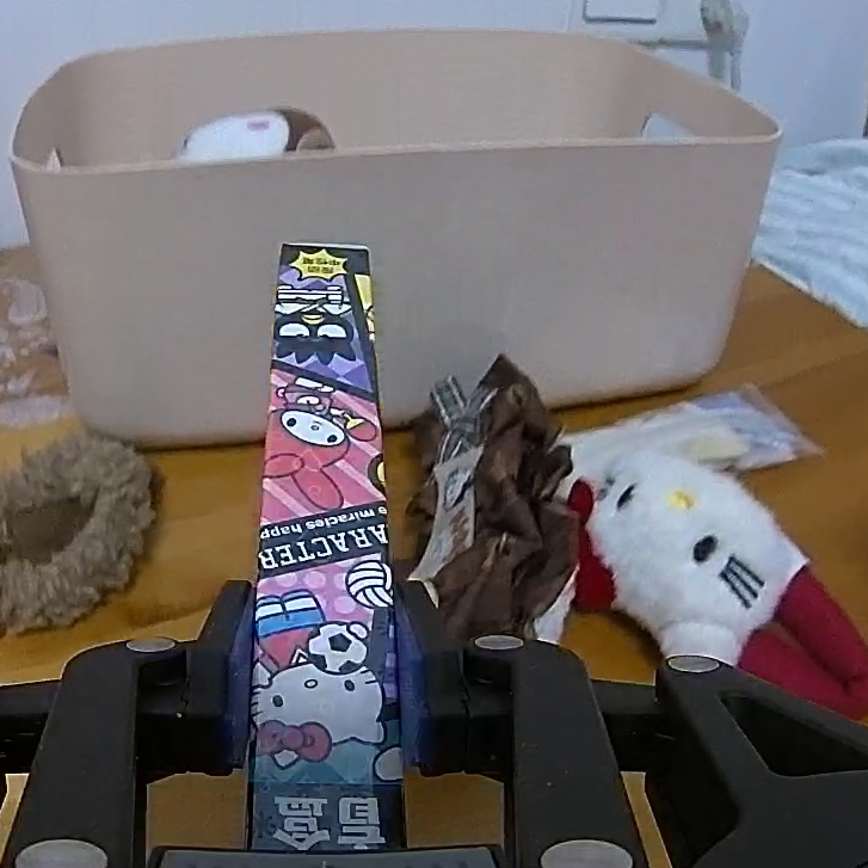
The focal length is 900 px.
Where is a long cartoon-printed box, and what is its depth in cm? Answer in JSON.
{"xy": [324, 764], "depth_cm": 11.6}
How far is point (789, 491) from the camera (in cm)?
31.5
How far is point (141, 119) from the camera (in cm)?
44.5
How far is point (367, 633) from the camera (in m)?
0.134
